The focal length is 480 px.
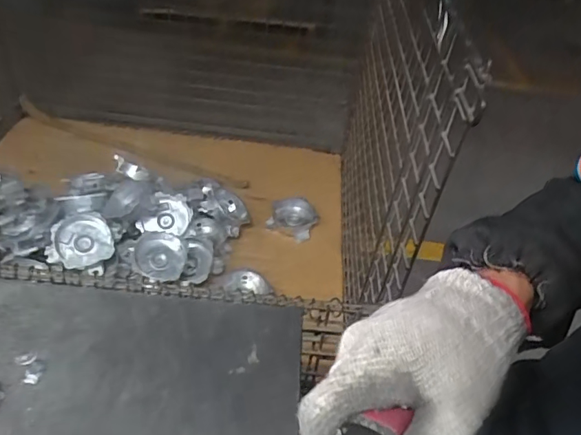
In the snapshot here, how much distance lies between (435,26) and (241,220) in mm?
754

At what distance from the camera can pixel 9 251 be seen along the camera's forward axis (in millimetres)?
1107

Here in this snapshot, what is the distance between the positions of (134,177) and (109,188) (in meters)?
0.107

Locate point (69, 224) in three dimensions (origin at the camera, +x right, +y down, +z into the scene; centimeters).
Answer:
(-52.6, 1.6, 114.5)

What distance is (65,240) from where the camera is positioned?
1139mm

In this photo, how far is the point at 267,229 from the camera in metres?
1.384

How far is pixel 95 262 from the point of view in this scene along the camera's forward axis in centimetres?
113.7

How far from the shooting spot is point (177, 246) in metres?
1.206

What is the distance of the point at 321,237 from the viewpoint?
54.17 inches

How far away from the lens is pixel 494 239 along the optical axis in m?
0.334

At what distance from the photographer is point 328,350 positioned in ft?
2.609

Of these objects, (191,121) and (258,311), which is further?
(191,121)

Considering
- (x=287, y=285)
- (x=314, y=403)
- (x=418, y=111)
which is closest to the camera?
(x=314, y=403)

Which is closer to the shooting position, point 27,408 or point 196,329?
point 27,408

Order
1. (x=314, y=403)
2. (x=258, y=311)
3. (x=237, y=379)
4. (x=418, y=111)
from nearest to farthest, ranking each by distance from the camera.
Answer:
(x=314, y=403)
(x=237, y=379)
(x=258, y=311)
(x=418, y=111)

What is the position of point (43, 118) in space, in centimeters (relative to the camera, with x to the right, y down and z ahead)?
(-84.1, -33.8, 163.4)

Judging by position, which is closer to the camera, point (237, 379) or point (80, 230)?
point (237, 379)

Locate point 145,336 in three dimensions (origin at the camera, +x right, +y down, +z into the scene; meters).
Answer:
(-0.111, 0.092, 0.369)

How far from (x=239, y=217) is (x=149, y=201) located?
24.3 cm

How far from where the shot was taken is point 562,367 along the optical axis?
0.923 ft

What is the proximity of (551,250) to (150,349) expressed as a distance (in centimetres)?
29.1

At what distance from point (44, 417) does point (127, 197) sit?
98.8 cm

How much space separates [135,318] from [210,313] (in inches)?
2.32
